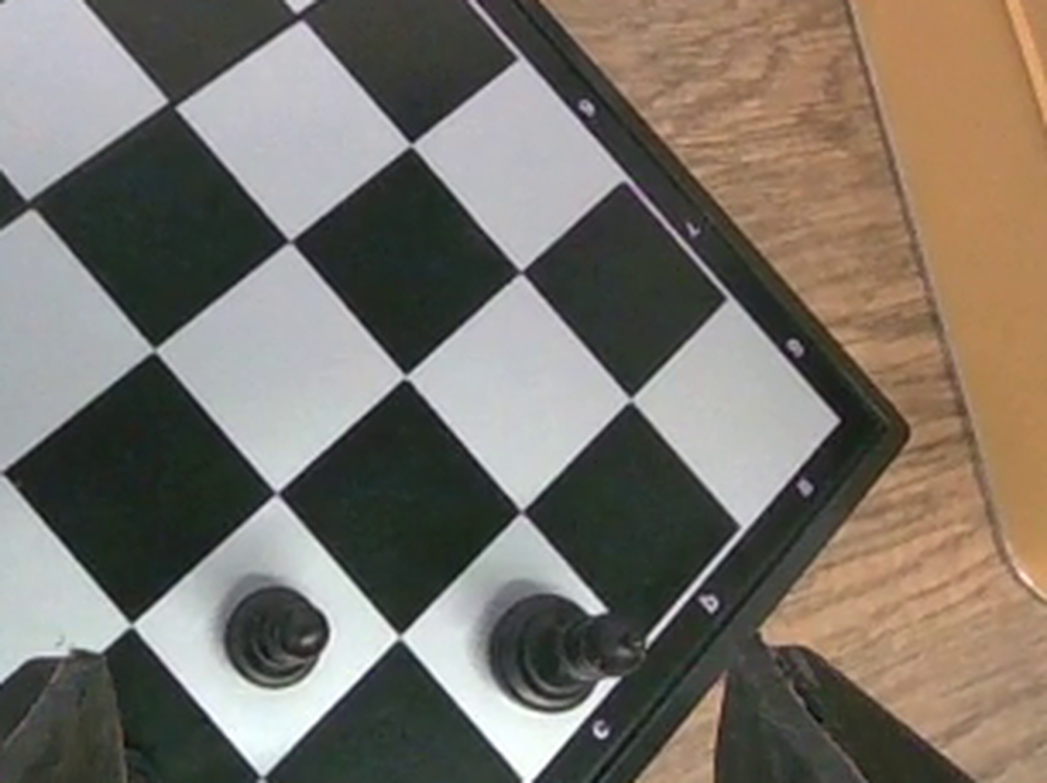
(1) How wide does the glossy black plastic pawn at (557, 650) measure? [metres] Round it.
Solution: 0.02
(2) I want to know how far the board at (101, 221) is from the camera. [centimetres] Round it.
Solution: 23
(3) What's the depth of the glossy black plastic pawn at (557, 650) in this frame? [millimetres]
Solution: 217
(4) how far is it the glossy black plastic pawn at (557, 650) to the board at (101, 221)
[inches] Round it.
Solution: 4
